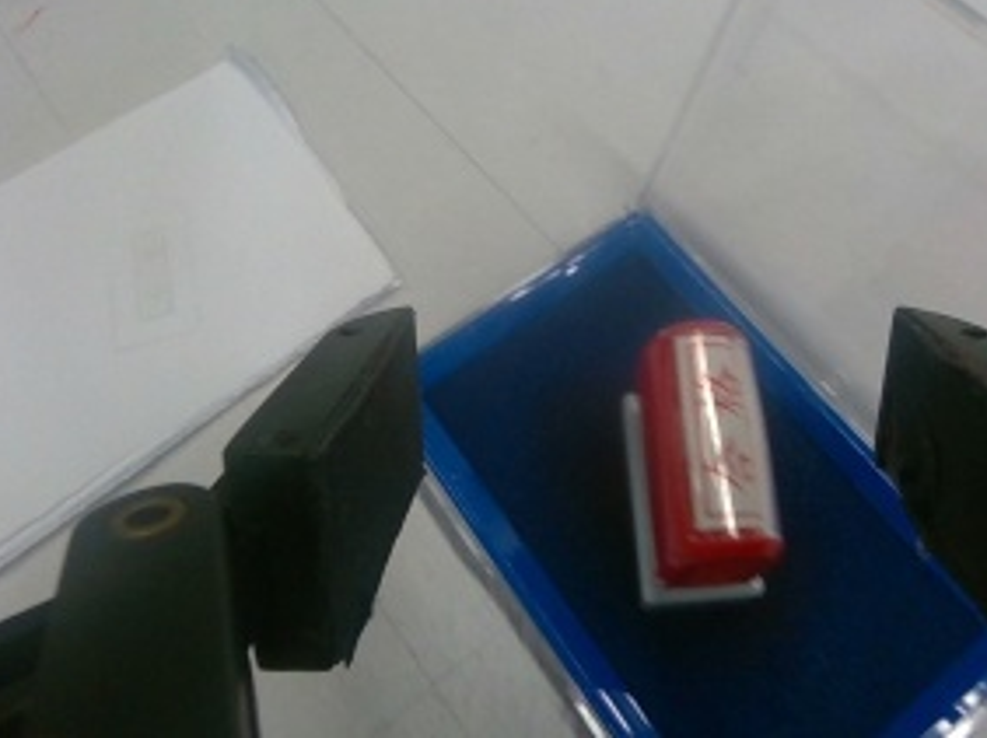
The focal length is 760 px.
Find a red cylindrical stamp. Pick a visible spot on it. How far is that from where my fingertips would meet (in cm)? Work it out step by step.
Where the fingertips would meet: pixel (643, 361), depth ≈ 11.2 cm
Red cylindrical stamp: pixel (715, 522), depth ≈ 13.1 cm
Forward = object depth - fingertip depth = 13.1 - 11.2 = 1.9 cm
Right of the fingertips ≈ 1.4 cm
Down from the fingertips ≈ 2.9 cm
Total distance = √(forward² + right² + down²) = √(1.9² + 1.4² + 2.9²) = 3.7 cm
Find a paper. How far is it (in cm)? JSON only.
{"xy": [82, 313], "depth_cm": 20.9}
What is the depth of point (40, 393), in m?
0.199
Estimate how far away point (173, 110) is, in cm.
24.0
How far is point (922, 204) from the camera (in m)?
0.218
